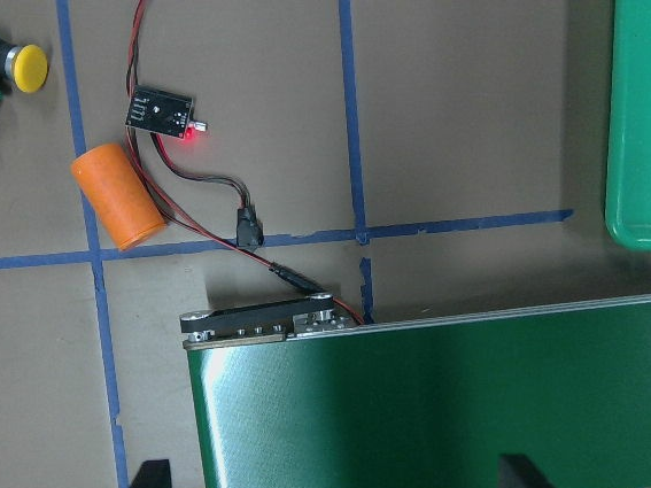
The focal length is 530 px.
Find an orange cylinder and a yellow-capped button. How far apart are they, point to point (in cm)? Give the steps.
Orange cylinder: pixel (108, 180), depth: about 41.9 cm
Yellow-capped button: pixel (31, 63), depth: about 41.3 cm
Offset in the image plane: about 10.8 cm
Depth offset = 41.9 - 41.3 = 0.6 cm
Total distance = sqrt(offset in the image plane^2 + depth offset^2) = sqrt(10.8^2 + 0.6^2) = 10.8 cm
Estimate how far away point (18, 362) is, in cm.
46.8
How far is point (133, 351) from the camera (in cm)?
46.6
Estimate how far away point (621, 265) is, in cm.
45.0
